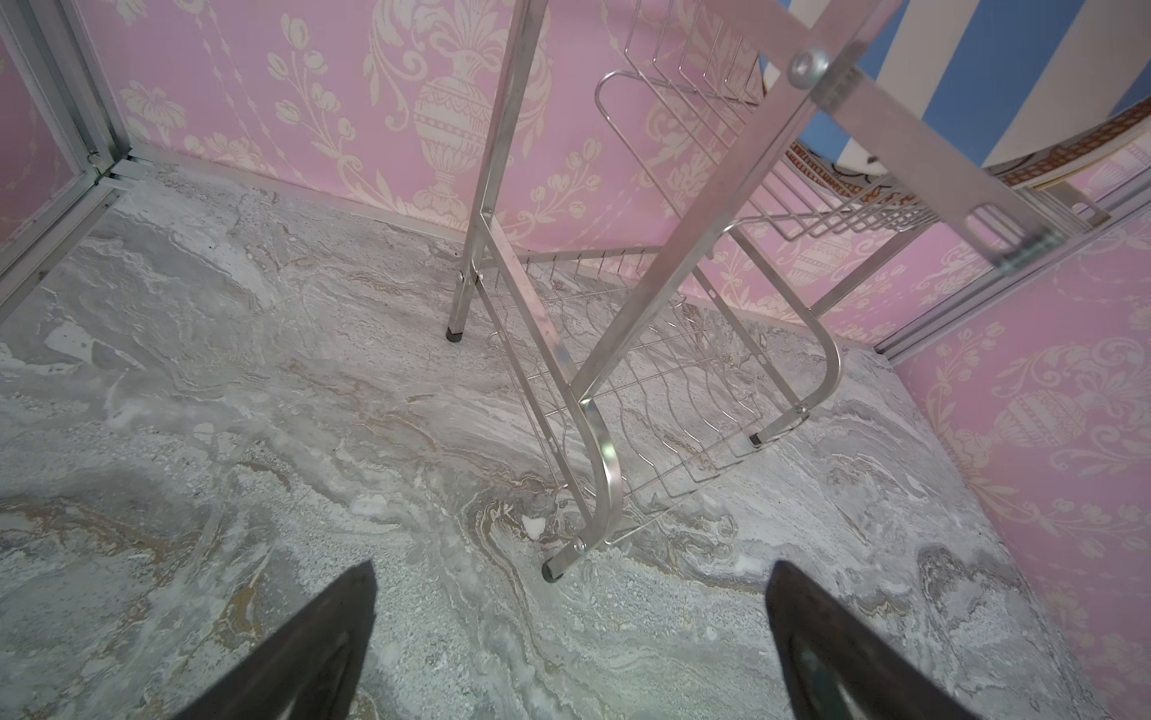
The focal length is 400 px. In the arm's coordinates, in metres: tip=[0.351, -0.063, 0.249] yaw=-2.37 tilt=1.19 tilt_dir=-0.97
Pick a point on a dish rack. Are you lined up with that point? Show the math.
Dish rack: at (703, 219)
Going straight down, the gripper lands at: (423, 668)
Offset right in the image ≈ 0.040 m
Offset up in the image ≈ 0.109 m
Image right, in the arm's axes = (cos(yaw), sin(yaw)) = (cos(-2.37), sin(-2.37)) = (-0.717, -0.697)
Image up, in the arm's axes = (-sin(yaw), cos(yaw)) = (0.697, -0.717)
Move = offset right × image right + offset up × image up = 0.040 × (-0.717, -0.697) + 0.109 × (0.697, -0.717) = (0.047, -0.106) m
Goal = tip + move = (0.351, -0.063) + (0.047, -0.106) = (0.398, -0.169) m
Distance to move = √(0.047² + (-0.106)²) = 0.116 m
Lined up (within 0.02 m)? 0.116 ≥ 0.02, so no
